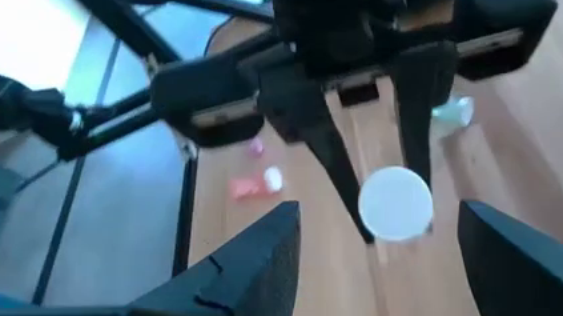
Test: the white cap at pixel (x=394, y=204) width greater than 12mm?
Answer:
Yes
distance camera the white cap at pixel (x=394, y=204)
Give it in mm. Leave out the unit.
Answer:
149
